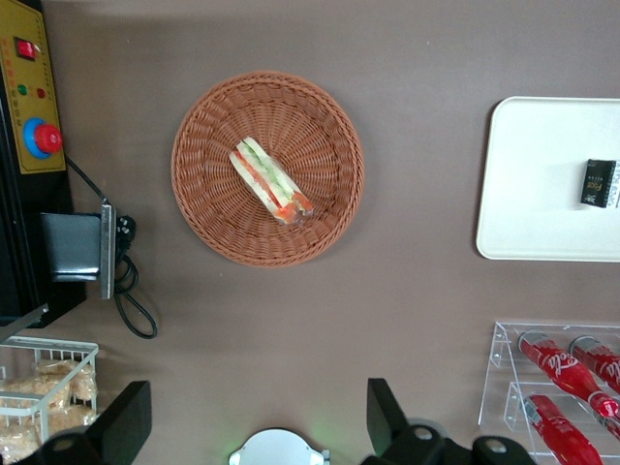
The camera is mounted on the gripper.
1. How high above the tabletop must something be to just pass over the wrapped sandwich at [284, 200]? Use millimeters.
Its top is 111 mm up.
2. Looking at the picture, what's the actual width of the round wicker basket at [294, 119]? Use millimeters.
Probably around 295 mm.
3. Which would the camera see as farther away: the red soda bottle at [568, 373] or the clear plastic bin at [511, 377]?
The clear plastic bin is deeper.
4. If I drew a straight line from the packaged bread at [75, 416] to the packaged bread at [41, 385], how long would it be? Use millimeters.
I get 80 mm.
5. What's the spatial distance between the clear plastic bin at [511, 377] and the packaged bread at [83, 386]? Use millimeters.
It's about 767 mm.
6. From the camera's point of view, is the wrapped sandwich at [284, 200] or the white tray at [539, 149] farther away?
The white tray sits farther back.
